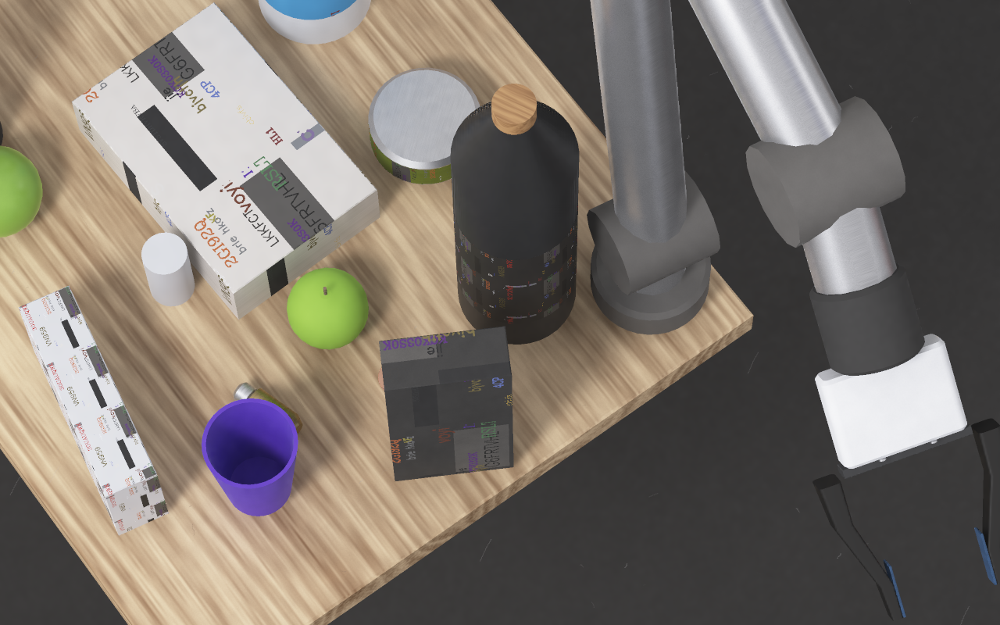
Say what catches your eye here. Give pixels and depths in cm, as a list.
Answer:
- cup (251, 454): 249.1 cm

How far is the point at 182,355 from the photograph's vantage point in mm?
2532

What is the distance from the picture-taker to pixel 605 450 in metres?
3.360

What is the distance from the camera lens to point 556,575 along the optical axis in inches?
130.34

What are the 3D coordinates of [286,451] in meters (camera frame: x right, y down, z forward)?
(-0.153, 0.100, 2.460)

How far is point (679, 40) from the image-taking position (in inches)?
139.18

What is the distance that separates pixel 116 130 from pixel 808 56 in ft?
2.249

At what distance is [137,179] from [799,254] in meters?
1.071

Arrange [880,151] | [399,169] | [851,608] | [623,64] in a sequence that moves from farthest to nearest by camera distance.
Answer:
[851,608], [399,169], [623,64], [880,151]

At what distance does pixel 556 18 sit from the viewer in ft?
11.635

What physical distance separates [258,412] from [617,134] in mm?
334

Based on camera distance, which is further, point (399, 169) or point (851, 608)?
point (851, 608)

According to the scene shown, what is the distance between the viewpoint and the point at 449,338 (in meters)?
2.339

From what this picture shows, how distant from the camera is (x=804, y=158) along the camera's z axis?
2043mm

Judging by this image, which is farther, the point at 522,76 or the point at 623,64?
the point at 522,76

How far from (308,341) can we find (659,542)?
0.895m

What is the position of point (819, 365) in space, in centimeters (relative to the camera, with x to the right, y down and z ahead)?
(31.7, 5.2, 339.3)

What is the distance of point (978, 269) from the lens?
343.1 cm
